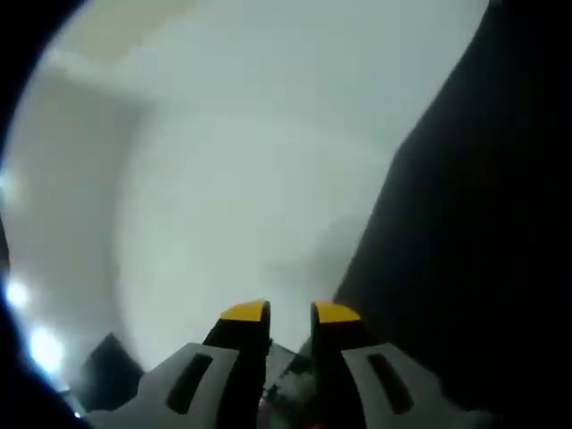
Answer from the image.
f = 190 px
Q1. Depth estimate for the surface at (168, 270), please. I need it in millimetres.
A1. 792

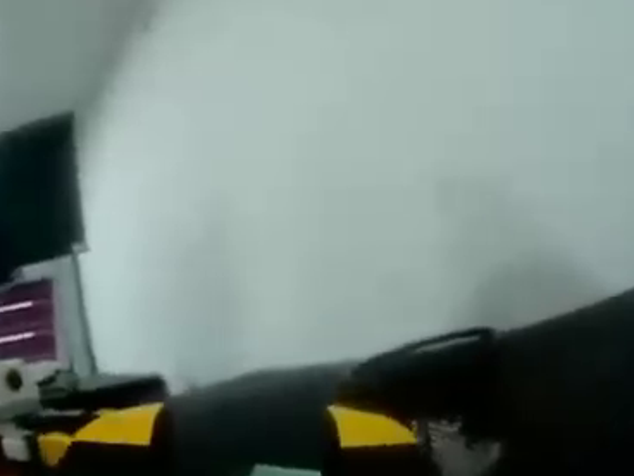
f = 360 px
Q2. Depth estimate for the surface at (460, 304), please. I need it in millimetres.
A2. 591

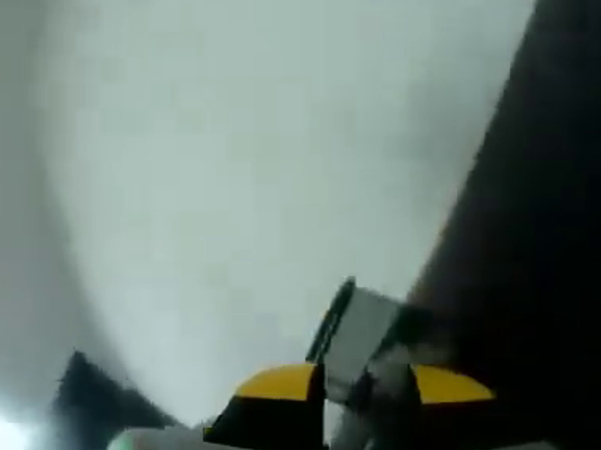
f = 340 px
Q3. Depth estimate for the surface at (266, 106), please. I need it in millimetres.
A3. 634

